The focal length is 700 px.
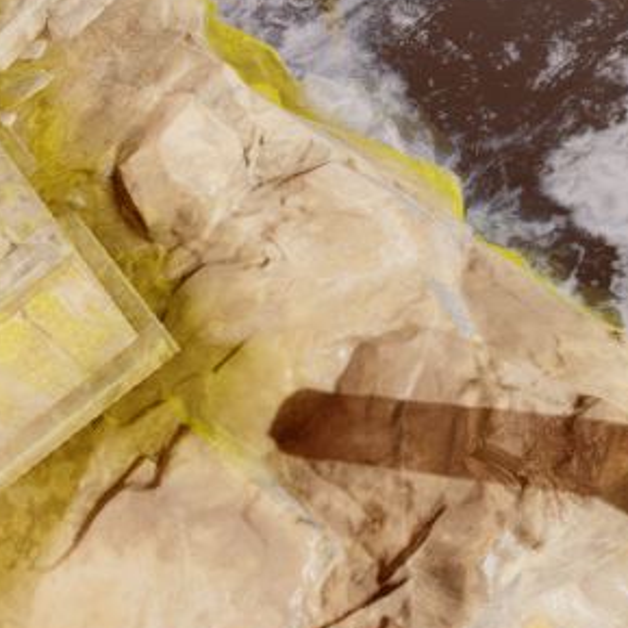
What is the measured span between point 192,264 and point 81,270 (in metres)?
1.15

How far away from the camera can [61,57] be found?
607 cm

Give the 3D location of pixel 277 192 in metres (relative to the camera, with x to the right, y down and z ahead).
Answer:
(-0.29, -0.80, 4.95)

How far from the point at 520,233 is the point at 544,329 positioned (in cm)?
193

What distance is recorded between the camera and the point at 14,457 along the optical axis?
12.7ft

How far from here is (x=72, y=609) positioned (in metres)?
3.51

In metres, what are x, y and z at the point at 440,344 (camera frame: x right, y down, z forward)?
(0.66, 0.20, 4.12)

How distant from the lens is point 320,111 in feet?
22.9

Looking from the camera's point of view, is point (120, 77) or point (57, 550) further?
point (120, 77)

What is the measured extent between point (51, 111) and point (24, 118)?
26 cm

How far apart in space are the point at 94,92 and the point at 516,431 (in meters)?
4.14

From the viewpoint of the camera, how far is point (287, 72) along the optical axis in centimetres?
724

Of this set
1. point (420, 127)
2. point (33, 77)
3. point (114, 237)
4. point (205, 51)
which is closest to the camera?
point (114, 237)

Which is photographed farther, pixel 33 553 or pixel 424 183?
pixel 424 183

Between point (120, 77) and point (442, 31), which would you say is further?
point (442, 31)

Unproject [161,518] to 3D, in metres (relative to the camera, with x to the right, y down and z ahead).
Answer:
(-0.85, 1.14, 3.67)

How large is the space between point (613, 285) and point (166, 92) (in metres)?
3.87

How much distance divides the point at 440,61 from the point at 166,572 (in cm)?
648

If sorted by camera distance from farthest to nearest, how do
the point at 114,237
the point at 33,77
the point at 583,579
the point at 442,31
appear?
the point at 442,31, the point at 33,77, the point at 114,237, the point at 583,579

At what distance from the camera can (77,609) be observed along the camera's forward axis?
11.5 ft

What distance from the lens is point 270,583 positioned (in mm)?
3494

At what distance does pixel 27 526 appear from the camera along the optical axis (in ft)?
12.5

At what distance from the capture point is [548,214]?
22.7 feet
